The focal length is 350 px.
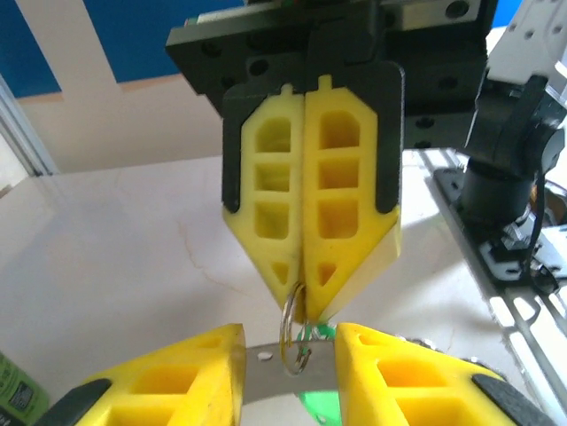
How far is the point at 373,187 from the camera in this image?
0.291 ft

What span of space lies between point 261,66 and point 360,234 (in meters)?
0.061

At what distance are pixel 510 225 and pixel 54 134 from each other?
2.633 feet

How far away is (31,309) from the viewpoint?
1.244 feet

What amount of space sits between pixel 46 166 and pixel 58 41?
0.264 meters

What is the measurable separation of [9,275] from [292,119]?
0.495 m

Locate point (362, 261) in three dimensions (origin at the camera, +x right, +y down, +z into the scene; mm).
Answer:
(20, 13, 89)

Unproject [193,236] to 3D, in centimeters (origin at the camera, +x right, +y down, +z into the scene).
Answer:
(-11.5, 3.0, 44.1)

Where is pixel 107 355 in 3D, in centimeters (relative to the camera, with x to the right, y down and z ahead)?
(-16.2, 13.1, 31.7)

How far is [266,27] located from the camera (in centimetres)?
10.3

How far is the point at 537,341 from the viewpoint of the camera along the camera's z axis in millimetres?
270

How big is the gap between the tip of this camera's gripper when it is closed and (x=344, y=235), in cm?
3.2

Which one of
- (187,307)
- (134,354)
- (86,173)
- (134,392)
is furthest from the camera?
(86,173)

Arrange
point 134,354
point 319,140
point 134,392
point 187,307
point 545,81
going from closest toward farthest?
point 134,392, point 319,140, point 545,81, point 134,354, point 187,307

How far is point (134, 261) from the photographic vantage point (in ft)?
1.378

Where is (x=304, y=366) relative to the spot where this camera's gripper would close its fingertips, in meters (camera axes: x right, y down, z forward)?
(0.004, 0.009, 0.006)

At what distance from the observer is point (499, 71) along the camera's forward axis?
0.298 metres

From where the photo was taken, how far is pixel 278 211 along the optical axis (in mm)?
100

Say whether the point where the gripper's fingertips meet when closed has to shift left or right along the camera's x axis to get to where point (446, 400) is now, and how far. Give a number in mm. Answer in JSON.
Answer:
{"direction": "right", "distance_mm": 26}

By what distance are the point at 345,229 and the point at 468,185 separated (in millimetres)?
322

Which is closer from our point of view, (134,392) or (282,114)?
(134,392)

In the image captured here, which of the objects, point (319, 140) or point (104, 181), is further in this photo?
point (104, 181)

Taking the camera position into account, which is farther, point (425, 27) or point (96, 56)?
point (96, 56)

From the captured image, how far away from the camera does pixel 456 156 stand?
0.500 metres

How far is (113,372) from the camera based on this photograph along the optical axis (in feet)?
0.225

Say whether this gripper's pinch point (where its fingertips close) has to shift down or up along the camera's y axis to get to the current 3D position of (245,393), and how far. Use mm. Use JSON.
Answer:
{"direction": "down", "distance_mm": 18}
